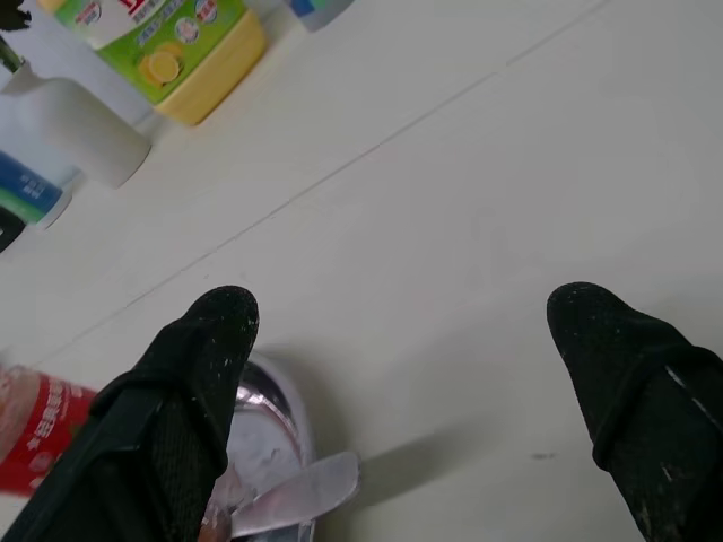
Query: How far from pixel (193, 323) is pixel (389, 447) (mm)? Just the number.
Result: 102
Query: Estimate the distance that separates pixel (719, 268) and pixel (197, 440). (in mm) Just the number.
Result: 151
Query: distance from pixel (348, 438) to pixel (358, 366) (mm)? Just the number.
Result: 29
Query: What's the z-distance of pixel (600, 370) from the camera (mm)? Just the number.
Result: 79
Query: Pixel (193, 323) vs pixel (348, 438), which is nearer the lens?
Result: pixel (193, 323)
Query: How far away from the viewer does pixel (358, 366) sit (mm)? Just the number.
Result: 182
